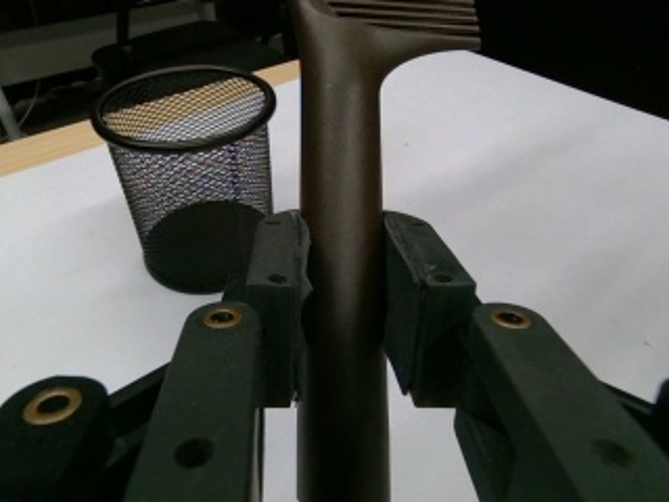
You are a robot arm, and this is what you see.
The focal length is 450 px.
<question>Compute the depth difference, pixel x=7, y=247 minus pixel x=51, y=367.
(1) 3.2 cm
(2) 6.1 cm</question>
<answer>2</answer>
<question>What depth does the camera see the cup located at x=187, y=174 at?
(1) 20.1 cm
(2) 42.2 cm</question>
<answer>1</answer>
<question>Straight-line distance, pixel x=143, y=88 to the cup located at x=187, y=174?
(1) 4.0 cm
(2) 7.6 cm</question>
<answer>2</answer>
<question>Need to know if pixel x=312, y=134 is further from the camera than pixel x=425, y=444.
(1) No
(2) Yes</question>
<answer>1</answer>
<question>camera to pixel x=281, y=172 distance pls
(1) 11.5 cm
(2) 60.4 cm
(3) 34.8 cm
(4) 20.0 cm</question>
<answer>3</answer>
<question>Please report the distance between the lens and pixel x=143, y=88.
(1) 10.9 cm
(2) 115.1 cm
(3) 52.5 cm
(4) 24.0 cm</question>
<answer>4</answer>
